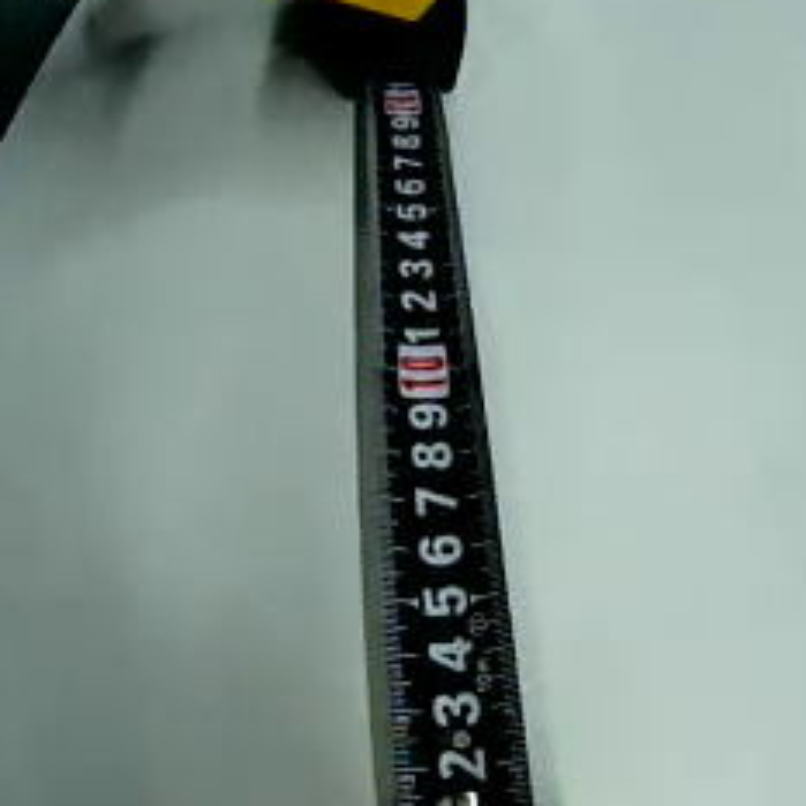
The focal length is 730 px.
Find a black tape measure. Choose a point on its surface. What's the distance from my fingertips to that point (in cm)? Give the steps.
Where the fingertips would meet: at (499, 801), depth ≈ 12.5 cm
Black tape measure: at (444, 634), depth ≈ 12.5 cm
Forward = object depth − fingertip depth = 12.5 − 12.5 = 0.0 cm
Right of the fingertips ≈ -1.0 cm
Down from the fingertips ≈ -3.3 cm
Distance = √(forward² + right² + down²) = √(0.0² + (-1.0)² + (-3.3)²) = 3.4 cm
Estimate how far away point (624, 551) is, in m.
0.147
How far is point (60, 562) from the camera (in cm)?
14.5
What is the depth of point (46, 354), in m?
0.170
